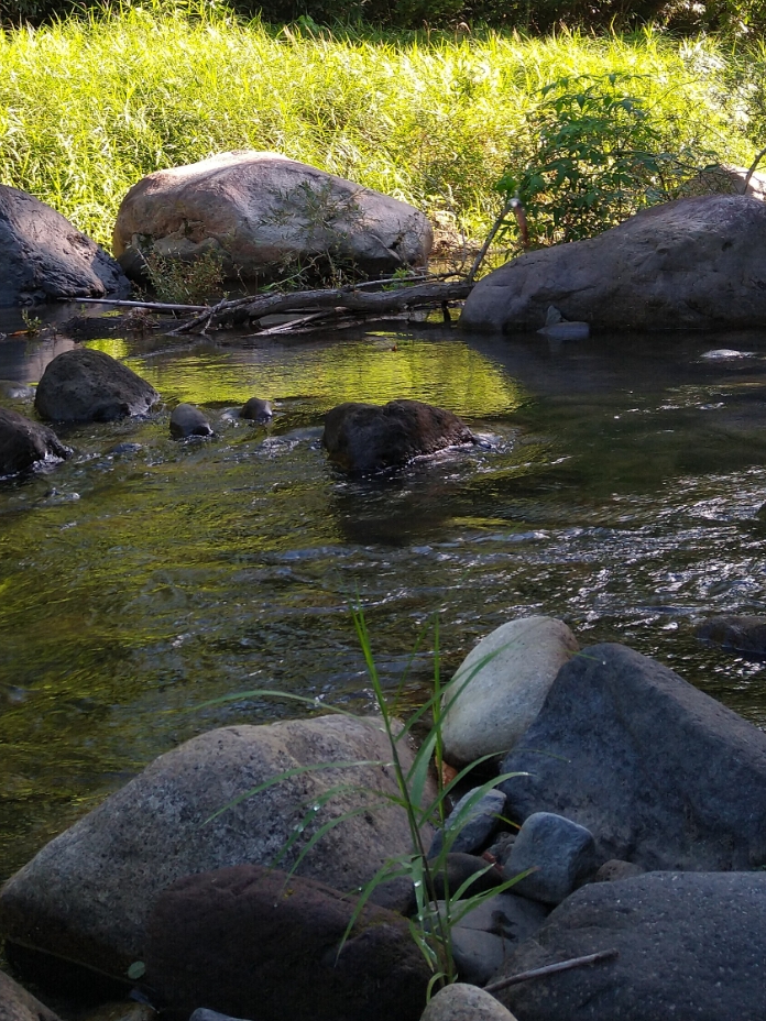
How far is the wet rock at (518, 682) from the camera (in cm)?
278.7
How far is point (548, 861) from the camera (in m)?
2.199
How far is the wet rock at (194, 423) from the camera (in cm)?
578.9
